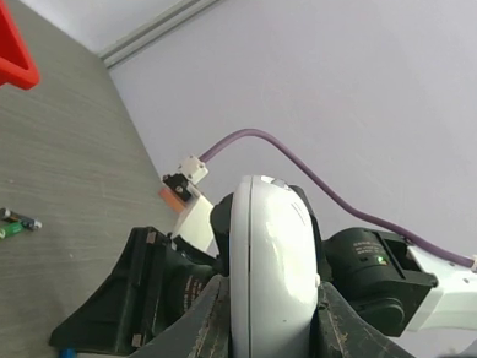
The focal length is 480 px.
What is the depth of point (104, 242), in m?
0.569
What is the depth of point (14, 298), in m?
0.383
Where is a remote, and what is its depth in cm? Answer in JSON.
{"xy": [272, 239], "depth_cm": 10.0}
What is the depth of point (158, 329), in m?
0.359
